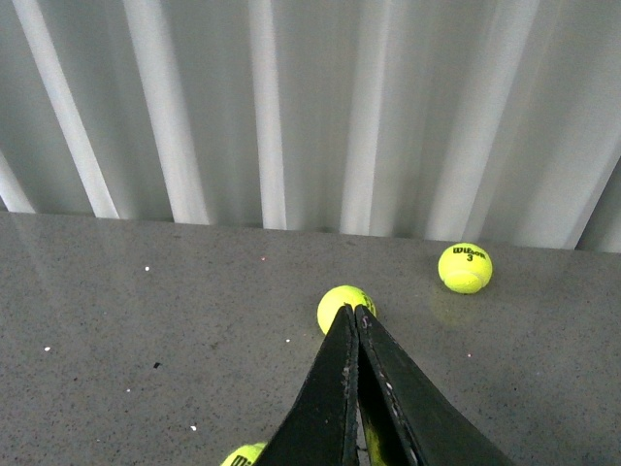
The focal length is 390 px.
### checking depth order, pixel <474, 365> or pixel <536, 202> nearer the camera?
pixel <474, 365>

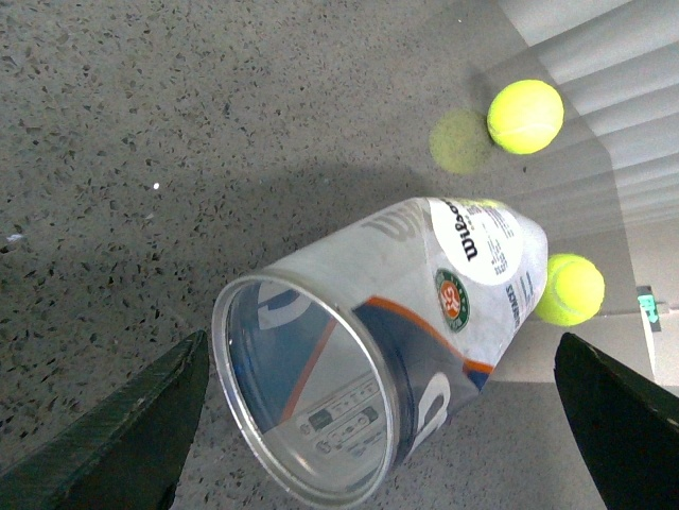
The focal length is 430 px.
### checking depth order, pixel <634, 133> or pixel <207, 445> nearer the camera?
pixel <207, 445>

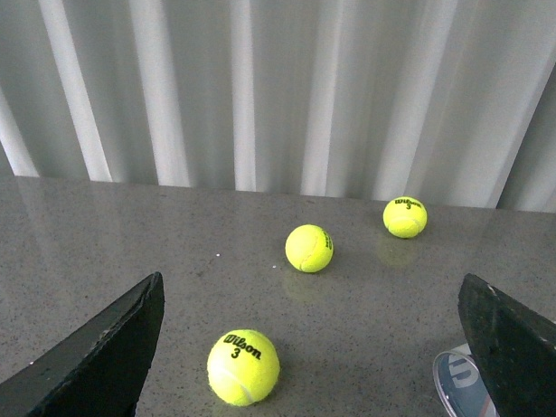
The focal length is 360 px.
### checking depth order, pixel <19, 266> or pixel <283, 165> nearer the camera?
pixel <19, 266>

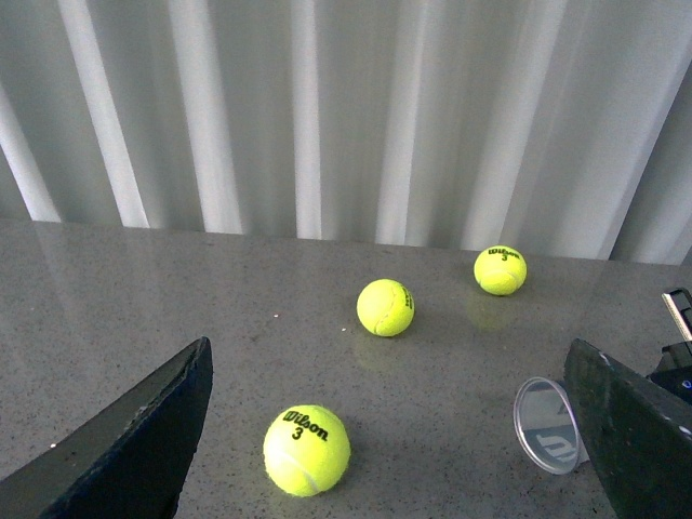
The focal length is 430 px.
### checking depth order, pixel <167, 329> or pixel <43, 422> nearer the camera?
pixel <43, 422>

